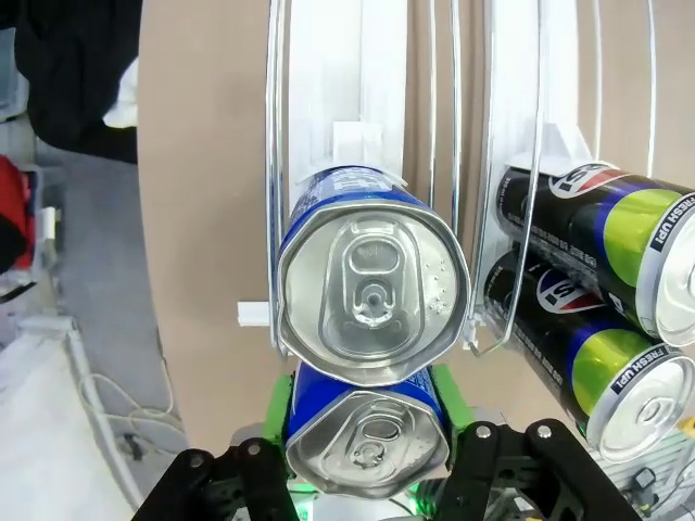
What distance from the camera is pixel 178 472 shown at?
9.1 cm

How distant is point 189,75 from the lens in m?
0.19

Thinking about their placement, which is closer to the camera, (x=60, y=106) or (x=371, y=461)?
(x=371, y=461)

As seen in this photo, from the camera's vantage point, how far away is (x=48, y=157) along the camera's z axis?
101.4 cm

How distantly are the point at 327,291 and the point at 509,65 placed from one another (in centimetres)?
19.9

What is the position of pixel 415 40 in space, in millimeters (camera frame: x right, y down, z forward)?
(35, -139, 196)

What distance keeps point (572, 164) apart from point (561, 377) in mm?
98

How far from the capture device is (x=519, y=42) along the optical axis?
0.642 ft

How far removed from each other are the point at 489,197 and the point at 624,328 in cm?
12.3

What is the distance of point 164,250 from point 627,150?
32.9 centimetres

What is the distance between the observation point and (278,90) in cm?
20.2

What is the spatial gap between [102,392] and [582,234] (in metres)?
1.71

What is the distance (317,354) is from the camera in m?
0.10

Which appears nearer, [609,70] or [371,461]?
[371,461]

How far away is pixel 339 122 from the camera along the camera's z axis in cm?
20.9

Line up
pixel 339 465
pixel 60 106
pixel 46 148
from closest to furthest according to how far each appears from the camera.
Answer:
1. pixel 339 465
2. pixel 60 106
3. pixel 46 148

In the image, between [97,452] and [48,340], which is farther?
[97,452]

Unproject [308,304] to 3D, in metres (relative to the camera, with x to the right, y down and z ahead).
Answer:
(-0.011, 0.006, 0.093)

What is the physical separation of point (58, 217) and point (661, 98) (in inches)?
59.85

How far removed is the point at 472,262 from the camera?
0.798ft

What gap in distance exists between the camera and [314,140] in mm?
212

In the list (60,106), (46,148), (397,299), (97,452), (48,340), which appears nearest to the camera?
(397,299)

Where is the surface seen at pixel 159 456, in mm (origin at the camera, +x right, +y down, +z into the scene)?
(-863, 770, 1461)
